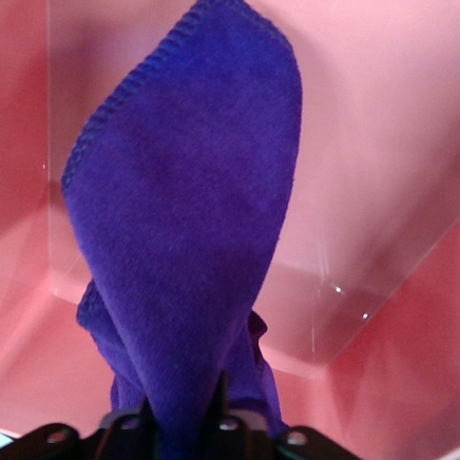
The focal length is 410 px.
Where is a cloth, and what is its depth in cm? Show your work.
Location: (177, 179)
Edge pixels: (76, 236), (274, 247)
Size in pixels = √((274 - 76)² + (247 - 236)²) = 198 px
Actual size ≈ 6.8 cm
Depth = focal length · actual size / size in pixels = 410 · 6.8 / 198 = 14.1 cm
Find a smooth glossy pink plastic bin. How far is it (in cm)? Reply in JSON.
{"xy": [409, 341], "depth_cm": 21.4}
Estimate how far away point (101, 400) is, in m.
0.28
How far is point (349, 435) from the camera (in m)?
0.24
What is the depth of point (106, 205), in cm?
13.5
